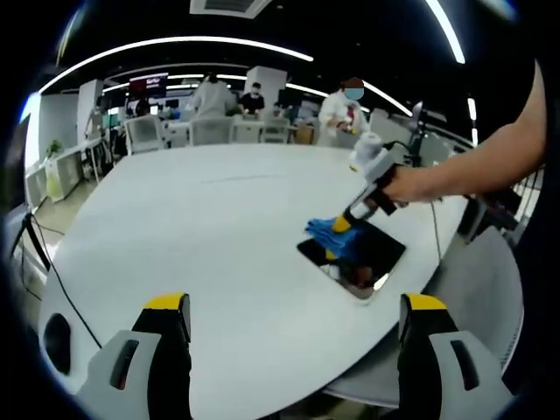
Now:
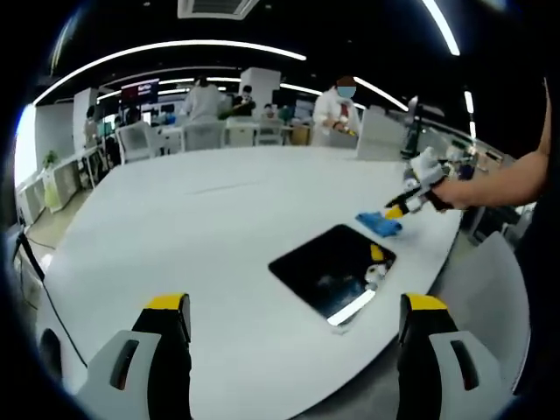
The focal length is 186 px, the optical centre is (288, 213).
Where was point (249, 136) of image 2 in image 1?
[255, 134]
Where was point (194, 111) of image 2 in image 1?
[203, 107]
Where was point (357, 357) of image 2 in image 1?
[379, 325]
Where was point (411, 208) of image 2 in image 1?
moved
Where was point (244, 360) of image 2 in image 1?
[282, 330]
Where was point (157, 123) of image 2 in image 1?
[163, 118]
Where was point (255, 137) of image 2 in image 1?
[261, 135]
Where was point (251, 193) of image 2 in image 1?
[269, 185]
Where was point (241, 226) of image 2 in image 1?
[265, 213]
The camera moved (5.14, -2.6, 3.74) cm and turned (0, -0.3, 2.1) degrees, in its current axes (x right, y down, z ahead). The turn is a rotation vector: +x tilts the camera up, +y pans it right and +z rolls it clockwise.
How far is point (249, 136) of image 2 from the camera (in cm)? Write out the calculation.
Same point in image 1: (255, 134)
Lens distortion: too large to triangulate
Depth ≈ 293.3 cm
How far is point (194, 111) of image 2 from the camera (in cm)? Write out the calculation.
Same point in image 1: (203, 107)
Lens distortion: too large to triangulate
Depth ≈ 197.1 cm
